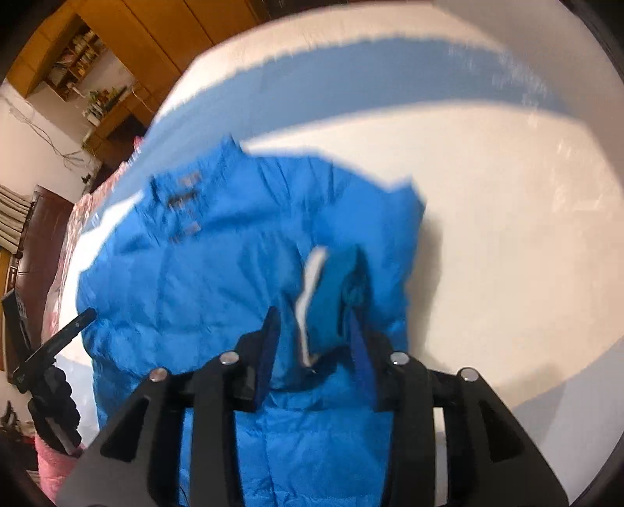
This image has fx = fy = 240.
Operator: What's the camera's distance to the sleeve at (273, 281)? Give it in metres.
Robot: 0.191
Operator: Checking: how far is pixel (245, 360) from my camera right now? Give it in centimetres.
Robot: 7.8
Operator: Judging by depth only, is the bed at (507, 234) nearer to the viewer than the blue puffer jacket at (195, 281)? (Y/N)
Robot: Y
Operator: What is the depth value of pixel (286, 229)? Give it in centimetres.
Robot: 21.0
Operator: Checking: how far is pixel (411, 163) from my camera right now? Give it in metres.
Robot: 0.210
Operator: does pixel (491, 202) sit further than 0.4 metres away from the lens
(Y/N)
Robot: N
